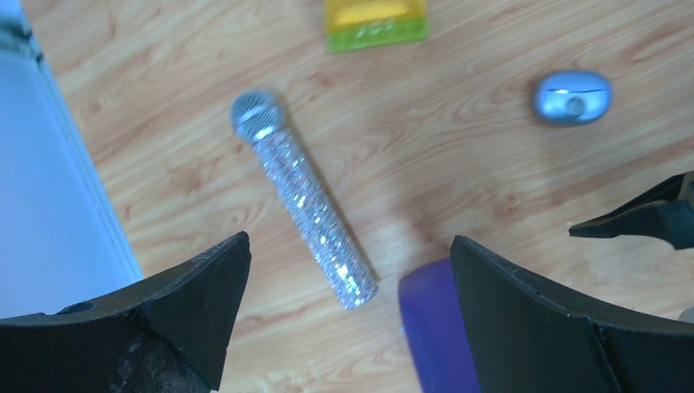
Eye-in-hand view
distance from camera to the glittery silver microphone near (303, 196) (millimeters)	336
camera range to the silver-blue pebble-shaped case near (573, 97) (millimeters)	299
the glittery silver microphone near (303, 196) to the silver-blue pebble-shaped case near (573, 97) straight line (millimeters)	253
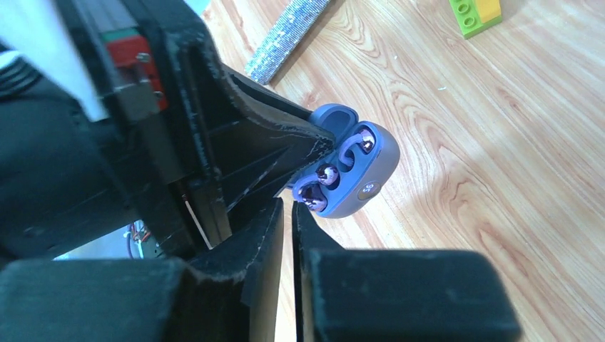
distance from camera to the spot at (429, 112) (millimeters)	305
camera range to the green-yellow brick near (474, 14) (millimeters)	280
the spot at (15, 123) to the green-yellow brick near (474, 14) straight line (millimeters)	337
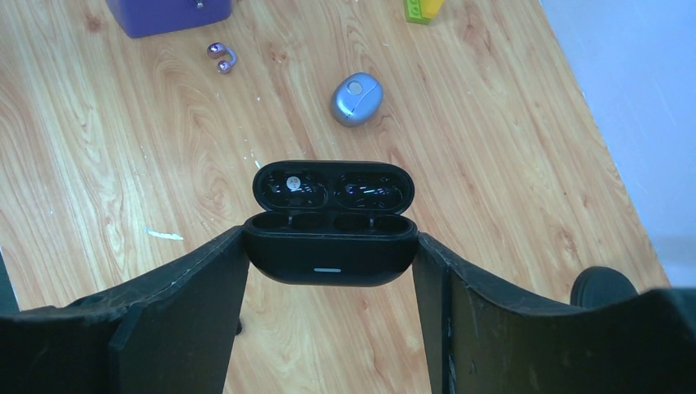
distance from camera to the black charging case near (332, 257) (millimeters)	127
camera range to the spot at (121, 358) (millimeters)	64
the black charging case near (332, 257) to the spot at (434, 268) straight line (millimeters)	37
